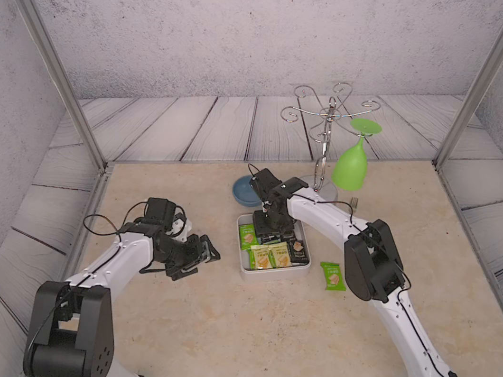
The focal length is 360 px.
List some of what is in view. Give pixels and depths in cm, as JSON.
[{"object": "white plastic storage box", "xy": [301, 272], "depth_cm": 95.5}, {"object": "green cookie packet in box", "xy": [248, 234], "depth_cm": 101.2}, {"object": "yellow-green cookie packet", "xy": [263, 260], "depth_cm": 95.9}, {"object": "pale yellow cookie packet", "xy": [279, 253], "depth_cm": 97.1}, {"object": "green plastic wine glass", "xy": [349, 174], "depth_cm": 90.5}, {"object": "blue ceramic bowl", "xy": [244, 191], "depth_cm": 113.6}]
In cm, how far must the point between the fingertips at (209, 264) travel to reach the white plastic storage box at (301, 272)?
24.9
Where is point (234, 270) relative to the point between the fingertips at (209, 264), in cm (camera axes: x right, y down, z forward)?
6.0, 3.2, 7.9
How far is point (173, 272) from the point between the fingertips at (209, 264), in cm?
10.8
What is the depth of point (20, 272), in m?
0.845
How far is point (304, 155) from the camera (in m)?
1.258
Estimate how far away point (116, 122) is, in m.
1.148
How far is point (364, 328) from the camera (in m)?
0.874
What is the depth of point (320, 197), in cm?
74.3
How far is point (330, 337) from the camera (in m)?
0.860
